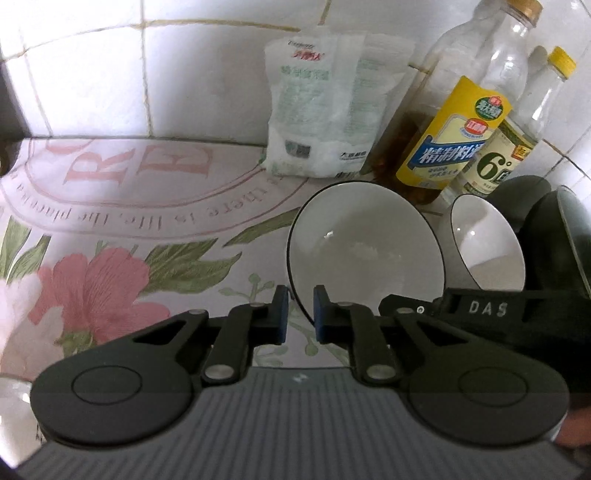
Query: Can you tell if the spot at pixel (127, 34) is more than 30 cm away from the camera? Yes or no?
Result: No.
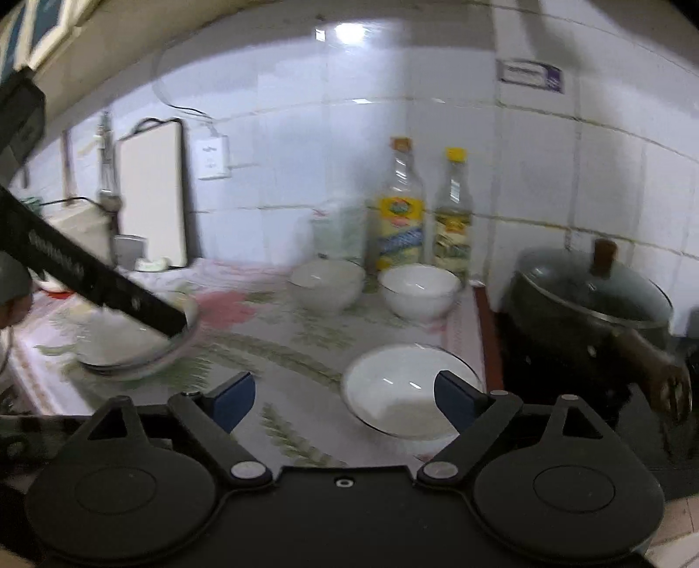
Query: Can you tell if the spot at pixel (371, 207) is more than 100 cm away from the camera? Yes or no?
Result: No.
